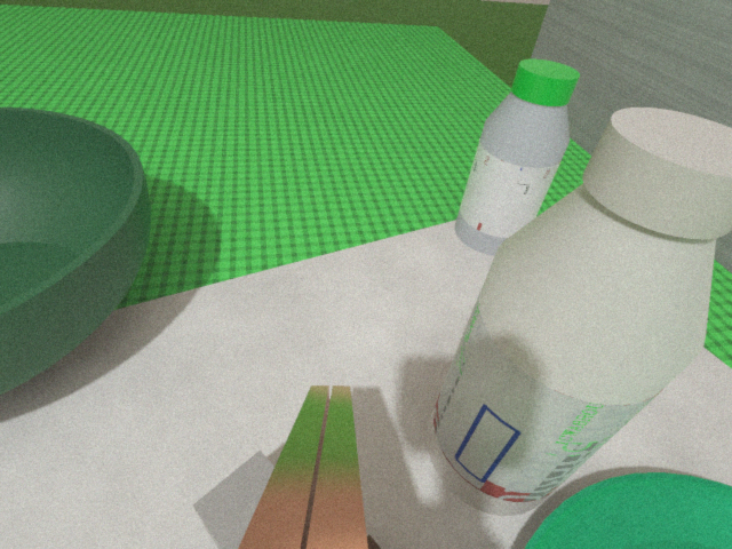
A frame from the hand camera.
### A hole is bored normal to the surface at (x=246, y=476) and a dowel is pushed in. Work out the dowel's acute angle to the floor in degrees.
90 degrees

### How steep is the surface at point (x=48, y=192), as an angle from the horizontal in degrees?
52 degrees

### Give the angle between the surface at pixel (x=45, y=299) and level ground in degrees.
89 degrees

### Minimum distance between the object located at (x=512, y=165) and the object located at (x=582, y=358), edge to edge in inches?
4.0 in

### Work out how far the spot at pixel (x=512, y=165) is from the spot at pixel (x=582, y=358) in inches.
6.2 in

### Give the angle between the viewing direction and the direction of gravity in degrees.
47 degrees

